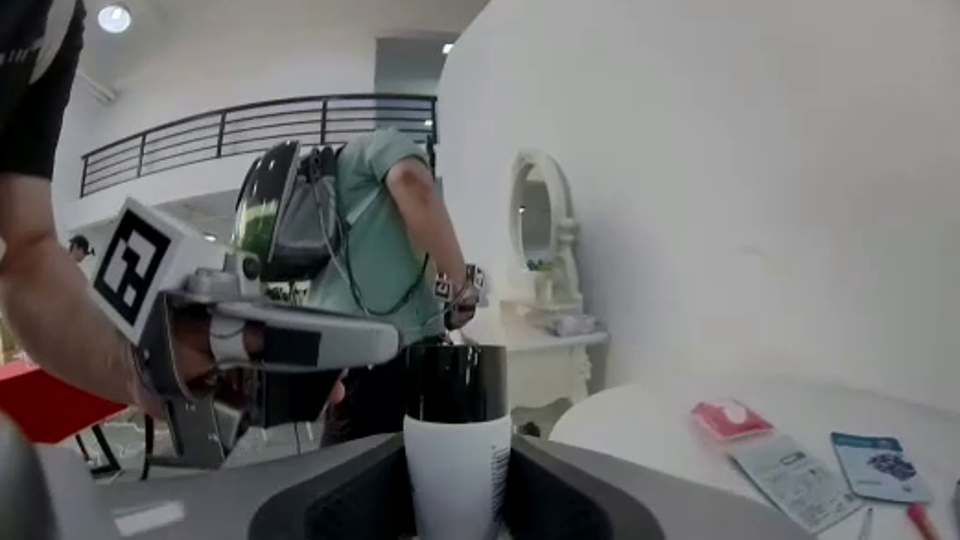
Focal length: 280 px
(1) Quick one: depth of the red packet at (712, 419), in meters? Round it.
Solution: 0.28 m.
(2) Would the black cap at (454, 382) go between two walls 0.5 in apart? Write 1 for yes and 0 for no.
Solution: 0
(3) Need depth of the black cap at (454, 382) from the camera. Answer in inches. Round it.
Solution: 3 in.
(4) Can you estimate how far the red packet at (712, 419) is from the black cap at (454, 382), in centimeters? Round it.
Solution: 41 cm.
